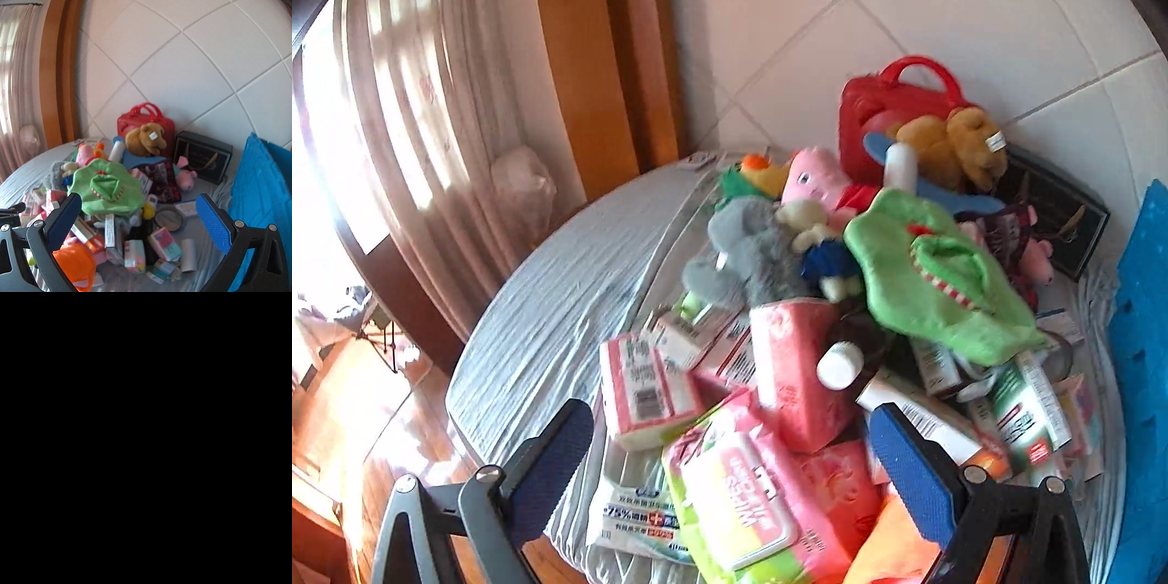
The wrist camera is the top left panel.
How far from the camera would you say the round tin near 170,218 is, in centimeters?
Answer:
I'd say 41.1 cm.
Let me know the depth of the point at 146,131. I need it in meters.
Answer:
Depth: 0.483 m.
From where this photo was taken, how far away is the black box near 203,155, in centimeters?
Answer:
Close to 57.2 cm.
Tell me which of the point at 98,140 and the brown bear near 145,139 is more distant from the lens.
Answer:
That would be the point at 98,140.
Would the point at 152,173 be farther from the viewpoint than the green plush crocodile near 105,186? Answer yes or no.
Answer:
yes
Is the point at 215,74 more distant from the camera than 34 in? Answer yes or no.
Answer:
no
